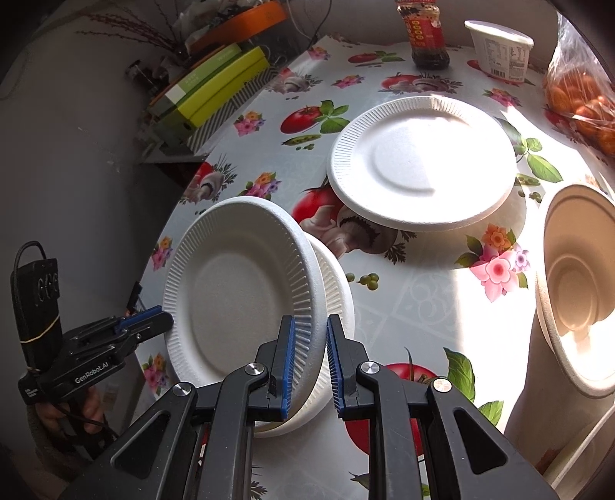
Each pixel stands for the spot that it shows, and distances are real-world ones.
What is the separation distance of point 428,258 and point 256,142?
0.29m

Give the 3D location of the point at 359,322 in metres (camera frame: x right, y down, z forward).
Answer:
(0.036, 0.042, 0.153)

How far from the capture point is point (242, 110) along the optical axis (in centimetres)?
44.0

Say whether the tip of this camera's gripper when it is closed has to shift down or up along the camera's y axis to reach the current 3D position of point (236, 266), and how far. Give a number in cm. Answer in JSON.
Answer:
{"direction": "up", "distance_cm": 3.2}

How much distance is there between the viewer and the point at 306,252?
13.0 centimetres

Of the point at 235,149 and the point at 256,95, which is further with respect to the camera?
the point at 256,95

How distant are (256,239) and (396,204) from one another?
0.11m

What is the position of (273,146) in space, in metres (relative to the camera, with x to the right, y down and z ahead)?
(-0.045, -0.155, 0.293)

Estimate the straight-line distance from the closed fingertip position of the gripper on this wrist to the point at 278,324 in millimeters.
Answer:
23

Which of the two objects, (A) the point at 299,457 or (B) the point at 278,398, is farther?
(A) the point at 299,457

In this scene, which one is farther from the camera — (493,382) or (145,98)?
(145,98)

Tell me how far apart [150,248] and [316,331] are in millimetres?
1145

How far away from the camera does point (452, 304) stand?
13.0cm

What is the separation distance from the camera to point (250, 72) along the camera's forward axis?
1.412ft

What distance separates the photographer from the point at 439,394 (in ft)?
0.20

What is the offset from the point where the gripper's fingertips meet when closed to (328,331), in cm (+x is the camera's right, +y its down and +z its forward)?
(0.9, -0.3, -2.0)

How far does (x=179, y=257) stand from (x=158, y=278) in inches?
5.32

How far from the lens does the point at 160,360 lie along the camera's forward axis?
8.76 inches

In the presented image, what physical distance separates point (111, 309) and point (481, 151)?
136.3cm

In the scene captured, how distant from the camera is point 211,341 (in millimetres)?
171

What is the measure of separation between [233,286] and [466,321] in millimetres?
165

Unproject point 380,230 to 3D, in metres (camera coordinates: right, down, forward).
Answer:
(0.057, -0.024, 0.175)

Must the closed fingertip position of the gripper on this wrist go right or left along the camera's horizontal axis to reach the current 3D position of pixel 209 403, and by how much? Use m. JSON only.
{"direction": "left", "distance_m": 0.035}

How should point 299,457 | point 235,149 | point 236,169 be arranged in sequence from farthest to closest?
1. point 235,149
2. point 236,169
3. point 299,457

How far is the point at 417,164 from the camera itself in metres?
0.18

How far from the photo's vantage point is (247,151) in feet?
1.04

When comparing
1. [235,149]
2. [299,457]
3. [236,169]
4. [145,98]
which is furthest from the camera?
[145,98]
